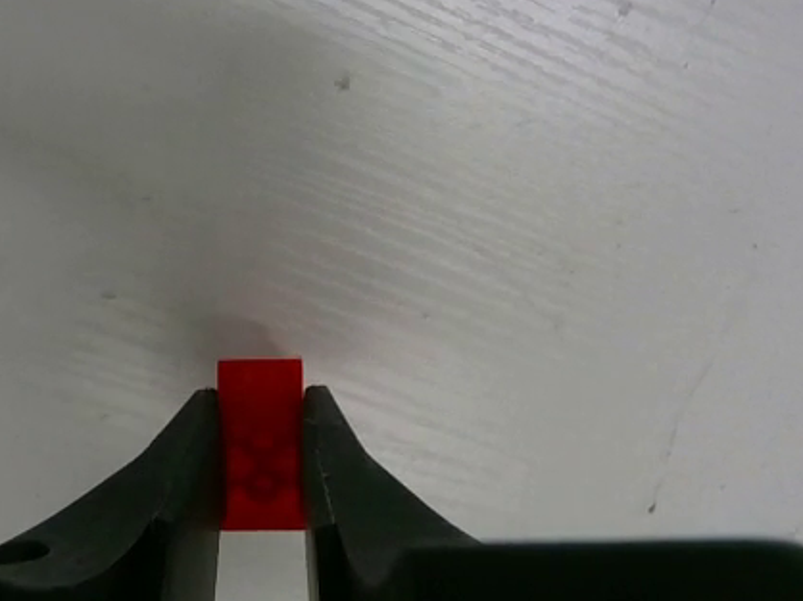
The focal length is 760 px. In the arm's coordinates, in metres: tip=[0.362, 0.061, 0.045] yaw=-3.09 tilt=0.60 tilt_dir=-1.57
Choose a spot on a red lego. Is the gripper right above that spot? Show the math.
Red lego: pixel (260, 440)
Going straight down, the gripper lands at: (265, 403)
Offset right in the image ≈ -0.001 m
Offset up in the image ≈ -0.007 m
Image right, in the arm's axes = (cos(yaw), sin(yaw)) = (cos(-3.09), sin(-3.09)) = (-0.999, -0.052)
Image up, in the arm's axes = (-sin(yaw), cos(yaw)) = (0.052, -0.999)
Move = offset right × image right + offset up × image up = -0.001 × (-0.999, -0.052) + (-0.007) × (0.052, -0.999) = (0.001, 0.007) m
Target = tip + move = (0.362, 0.061) + (0.001, 0.007) = (0.363, 0.068) m
Length of the move = √(0.001² + 0.007²) = 0.007 m
Lined up (within 0.02 m)? 0.007 < 0.02, so yes
